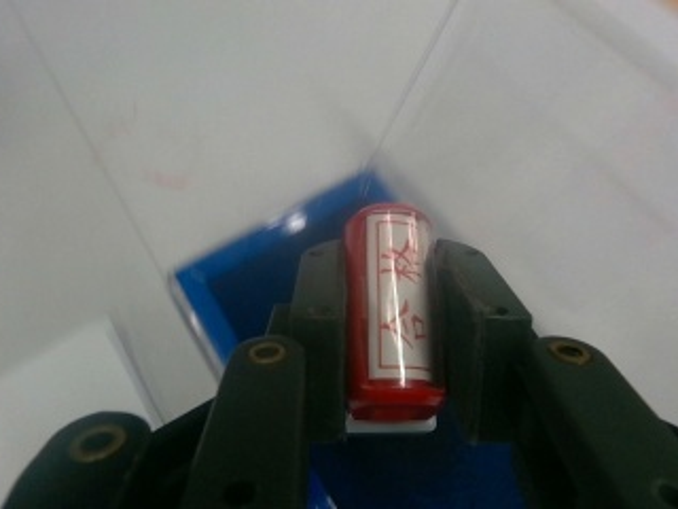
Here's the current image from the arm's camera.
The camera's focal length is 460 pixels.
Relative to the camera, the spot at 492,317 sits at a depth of 7.2 cm.
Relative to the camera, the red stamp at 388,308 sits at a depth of 9.0 cm.
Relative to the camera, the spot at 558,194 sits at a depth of 19.5 cm.
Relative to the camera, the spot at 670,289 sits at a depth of 17.7 cm.
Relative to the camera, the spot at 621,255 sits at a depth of 18.3 cm.
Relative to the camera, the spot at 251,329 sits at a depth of 15.1 cm.
